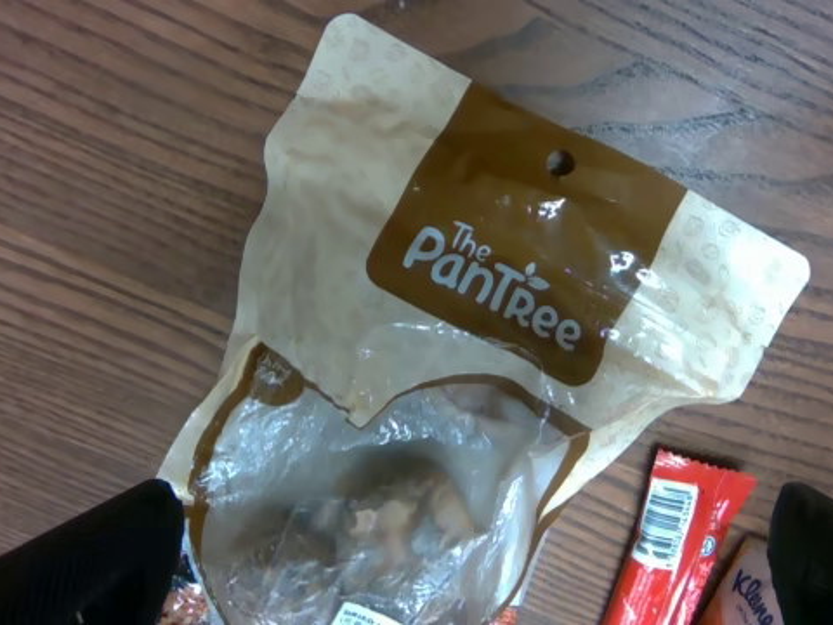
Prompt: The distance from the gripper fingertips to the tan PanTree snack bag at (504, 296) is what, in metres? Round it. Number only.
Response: 0.07

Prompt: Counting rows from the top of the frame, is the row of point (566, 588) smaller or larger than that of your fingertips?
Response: larger

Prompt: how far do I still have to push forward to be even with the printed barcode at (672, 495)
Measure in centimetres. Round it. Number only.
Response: 7

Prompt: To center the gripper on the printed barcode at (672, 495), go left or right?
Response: right

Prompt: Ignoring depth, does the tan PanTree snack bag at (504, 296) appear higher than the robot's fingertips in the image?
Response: yes

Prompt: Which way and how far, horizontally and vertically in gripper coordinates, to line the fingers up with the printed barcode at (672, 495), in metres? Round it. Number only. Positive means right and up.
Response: (0.07, -0.07)

